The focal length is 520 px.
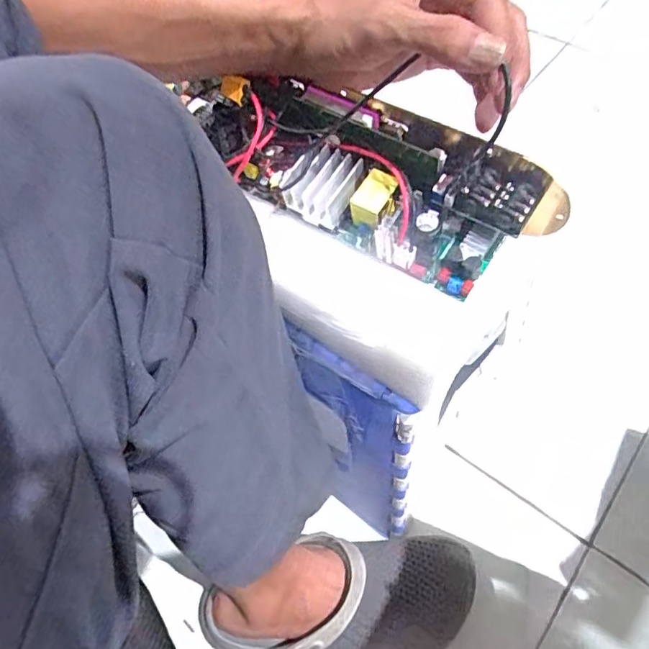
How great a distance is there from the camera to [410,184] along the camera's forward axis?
0.316m

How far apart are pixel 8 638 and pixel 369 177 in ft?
0.958

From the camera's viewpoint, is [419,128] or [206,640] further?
[206,640]

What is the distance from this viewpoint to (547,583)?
520mm

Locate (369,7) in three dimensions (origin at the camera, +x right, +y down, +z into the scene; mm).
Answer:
(22, -158, 262)

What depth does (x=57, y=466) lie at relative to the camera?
0.634ft

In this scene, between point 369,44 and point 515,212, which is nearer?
point 369,44

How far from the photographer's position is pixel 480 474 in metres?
0.583

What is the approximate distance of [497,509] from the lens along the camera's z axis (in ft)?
1.840

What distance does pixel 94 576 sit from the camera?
9.31 inches

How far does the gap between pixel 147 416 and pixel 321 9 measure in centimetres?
22.6

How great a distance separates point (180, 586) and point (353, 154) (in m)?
0.450

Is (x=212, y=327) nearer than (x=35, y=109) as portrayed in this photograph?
No

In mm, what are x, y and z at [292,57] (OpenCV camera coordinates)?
(-19, -155, 305)

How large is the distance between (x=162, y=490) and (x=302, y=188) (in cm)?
19.3

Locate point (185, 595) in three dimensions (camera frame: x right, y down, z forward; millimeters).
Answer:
(-139, 271, 523)

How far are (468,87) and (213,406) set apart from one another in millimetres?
260

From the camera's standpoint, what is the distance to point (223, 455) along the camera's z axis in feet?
0.815

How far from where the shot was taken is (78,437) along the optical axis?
7.66 inches

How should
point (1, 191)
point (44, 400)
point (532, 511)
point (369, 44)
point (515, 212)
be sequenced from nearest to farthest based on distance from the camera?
point (1, 191) < point (44, 400) < point (369, 44) < point (515, 212) < point (532, 511)

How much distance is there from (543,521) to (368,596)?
0.695 feet

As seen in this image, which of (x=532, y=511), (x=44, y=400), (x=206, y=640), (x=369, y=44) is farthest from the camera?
(x=532, y=511)

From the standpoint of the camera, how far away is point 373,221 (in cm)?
32.6
